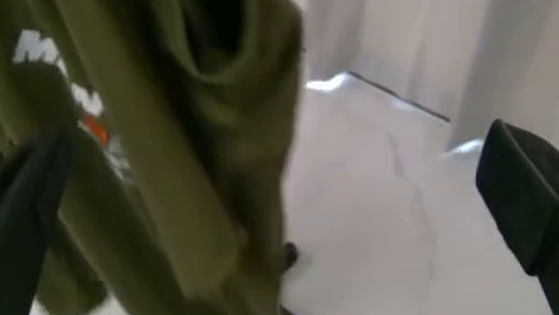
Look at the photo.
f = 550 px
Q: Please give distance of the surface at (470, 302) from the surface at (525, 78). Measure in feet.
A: 1.6 feet
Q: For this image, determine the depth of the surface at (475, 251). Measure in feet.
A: 4.1 feet
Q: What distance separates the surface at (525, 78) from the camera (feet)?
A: 4.0 feet
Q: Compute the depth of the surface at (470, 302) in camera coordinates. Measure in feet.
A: 3.8 feet
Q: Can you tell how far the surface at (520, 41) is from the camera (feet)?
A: 3.7 feet
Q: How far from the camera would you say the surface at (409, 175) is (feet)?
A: 4.5 feet
